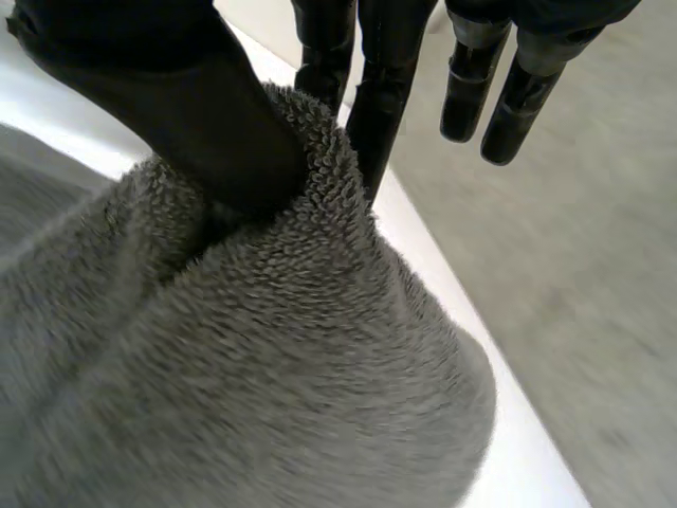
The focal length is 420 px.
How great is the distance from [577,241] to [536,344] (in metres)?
0.162

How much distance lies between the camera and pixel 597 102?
580mm

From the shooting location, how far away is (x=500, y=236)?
0.660 metres

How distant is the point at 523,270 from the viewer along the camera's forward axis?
63.5 centimetres

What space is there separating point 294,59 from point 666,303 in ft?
2.573

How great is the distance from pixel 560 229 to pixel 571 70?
0.231 metres

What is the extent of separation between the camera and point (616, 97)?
1.854 feet

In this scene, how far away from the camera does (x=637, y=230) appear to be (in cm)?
54.5

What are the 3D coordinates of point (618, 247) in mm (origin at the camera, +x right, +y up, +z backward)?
(383, 5, -557)

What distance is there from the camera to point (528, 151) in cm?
63.7

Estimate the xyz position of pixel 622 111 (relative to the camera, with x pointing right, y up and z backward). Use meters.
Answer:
(0.391, 0.189, -0.560)

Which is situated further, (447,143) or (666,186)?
(447,143)

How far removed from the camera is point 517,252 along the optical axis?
0.642 m

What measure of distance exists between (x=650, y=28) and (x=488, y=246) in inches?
13.97

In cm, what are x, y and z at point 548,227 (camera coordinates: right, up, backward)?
(31.7, 3.5, -61.5)

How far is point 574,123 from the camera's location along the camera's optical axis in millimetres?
597

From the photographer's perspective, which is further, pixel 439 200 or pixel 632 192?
pixel 439 200

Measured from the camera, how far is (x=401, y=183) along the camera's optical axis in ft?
2.555

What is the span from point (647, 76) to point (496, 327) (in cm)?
40.1

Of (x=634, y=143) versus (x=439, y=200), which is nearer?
(x=634, y=143)

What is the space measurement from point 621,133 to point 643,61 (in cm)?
9.5
